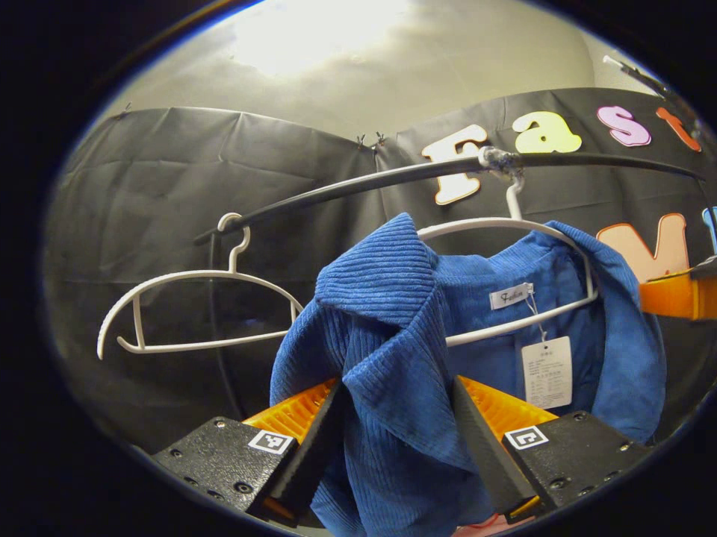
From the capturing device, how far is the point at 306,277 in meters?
0.73

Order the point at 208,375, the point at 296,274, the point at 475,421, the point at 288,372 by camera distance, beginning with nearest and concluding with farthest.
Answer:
the point at 475,421
the point at 288,372
the point at 208,375
the point at 296,274

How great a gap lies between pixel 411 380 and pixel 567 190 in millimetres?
737

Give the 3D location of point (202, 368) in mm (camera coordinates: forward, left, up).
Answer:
(452, 402, -275)

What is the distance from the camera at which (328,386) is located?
4.76 inches

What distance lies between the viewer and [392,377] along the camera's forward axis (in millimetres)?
99

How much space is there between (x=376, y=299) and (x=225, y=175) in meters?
0.71

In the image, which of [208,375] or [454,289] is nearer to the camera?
[454,289]

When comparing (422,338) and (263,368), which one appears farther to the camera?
(263,368)

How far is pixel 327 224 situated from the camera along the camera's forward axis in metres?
0.81

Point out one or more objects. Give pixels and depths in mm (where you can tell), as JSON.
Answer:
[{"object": "paper tag", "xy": [547, 371]}, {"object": "white hanger", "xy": [514, 223]}, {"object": "blue corduroy jacket", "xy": [395, 350], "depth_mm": 100}]

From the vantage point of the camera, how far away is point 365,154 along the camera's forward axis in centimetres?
98.3

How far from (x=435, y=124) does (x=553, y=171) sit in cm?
53.9

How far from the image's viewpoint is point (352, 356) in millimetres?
112

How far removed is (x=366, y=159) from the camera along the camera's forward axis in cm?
98.1

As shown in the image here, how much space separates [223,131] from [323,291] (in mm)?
825

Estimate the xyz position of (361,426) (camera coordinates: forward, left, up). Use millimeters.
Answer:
(108, 3, -101)

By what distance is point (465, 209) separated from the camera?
2.256 feet
